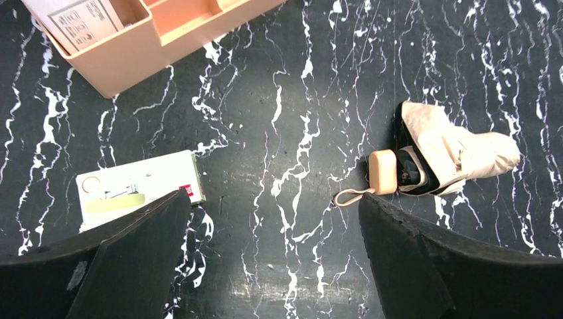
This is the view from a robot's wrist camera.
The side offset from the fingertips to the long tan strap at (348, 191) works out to 9.2 cm to the right.
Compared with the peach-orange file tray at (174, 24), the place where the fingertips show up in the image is lower.
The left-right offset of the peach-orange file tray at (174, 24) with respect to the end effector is 11.3 cm to the left.
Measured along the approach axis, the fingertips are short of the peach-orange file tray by 24.3 cm.
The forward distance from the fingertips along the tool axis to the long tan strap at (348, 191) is 11.8 cm.
